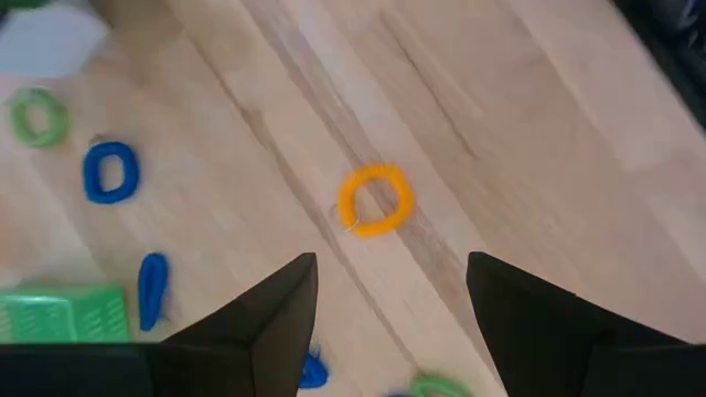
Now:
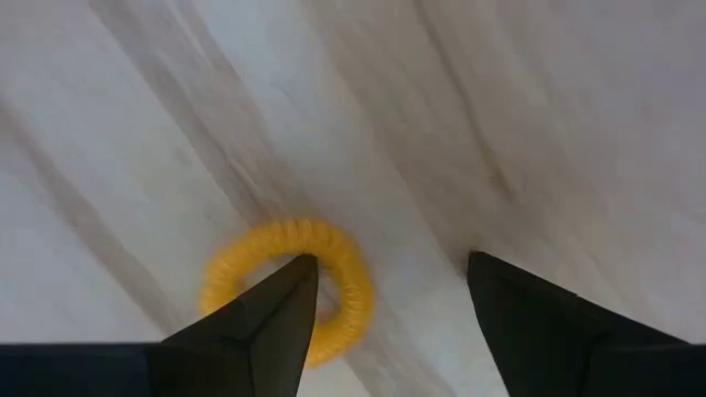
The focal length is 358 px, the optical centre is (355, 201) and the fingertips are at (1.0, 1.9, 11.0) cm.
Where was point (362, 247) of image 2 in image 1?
[407, 180]
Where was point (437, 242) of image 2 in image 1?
[442, 180]
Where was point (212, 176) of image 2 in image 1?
[336, 143]
